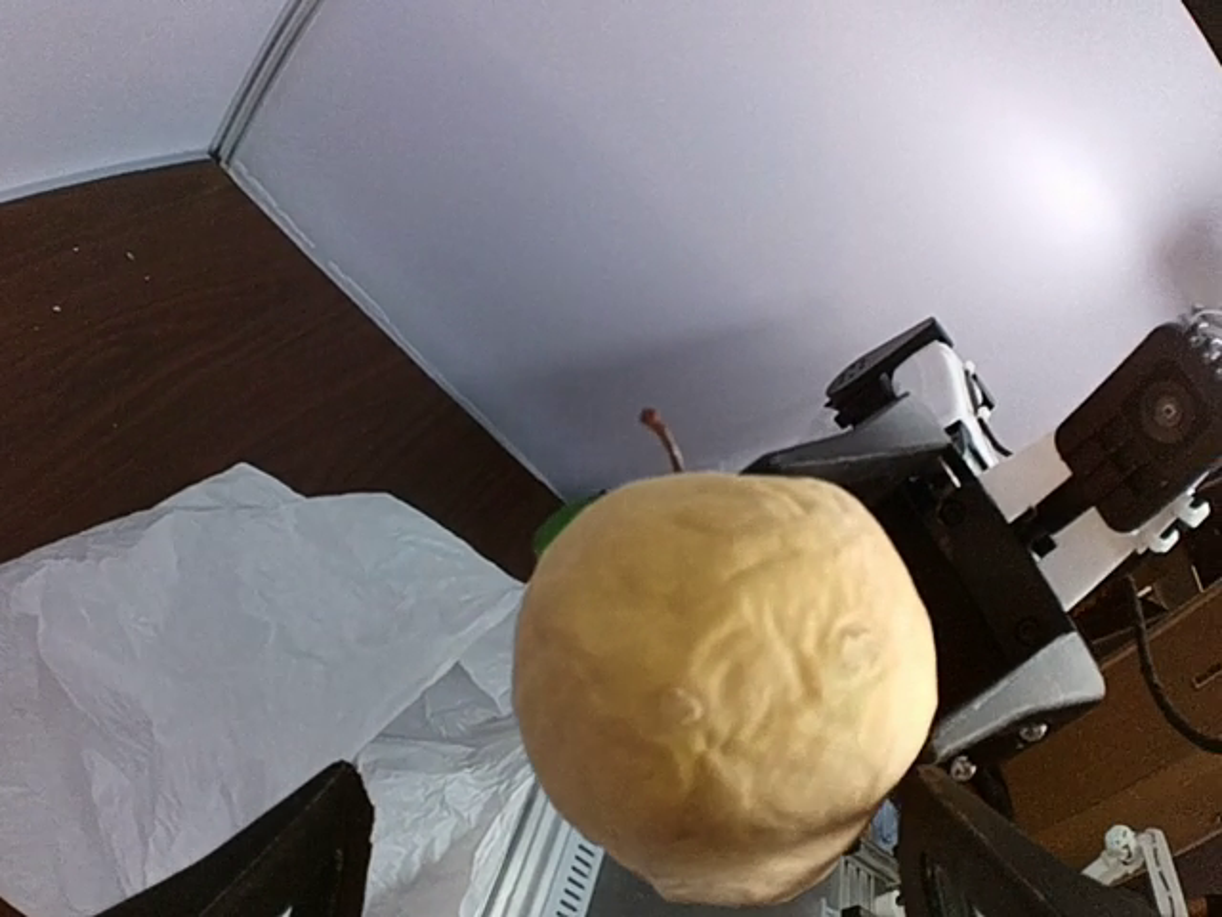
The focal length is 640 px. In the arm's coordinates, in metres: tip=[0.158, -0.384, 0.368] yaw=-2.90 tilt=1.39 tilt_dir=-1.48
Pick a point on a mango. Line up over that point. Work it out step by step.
Mango: at (726, 669)
Spot straight below the gripper: (634, 810)
Error right in the picture: about -0.013 m (measured parallel to the ground, though from here the point appears right of the landing spot)
Error up in the picture: about 0.005 m
Picture right, in the arm's axes = (cos(yaw), sin(yaw)) = (cos(-2.90), sin(-2.90)) = (-0.971, -0.239)
Picture up, in the arm's axes = (-sin(yaw), cos(yaw)) = (0.239, -0.971)
Move = error right * picture right + error up * picture up = -0.013 * (-0.971, -0.239) + 0.005 * (0.239, -0.971) = (0.014, -0.002) m
Target = tip + move = (0.158, -0.384) + (0.014, -0.002) = (0.172, -0.386) m
Distance to move = sqrt(0.014^2 + (-0.002)^2) = 0.014 m
Lined up before the move (within 0.02 m)? 0.014 < 0.02, so yes
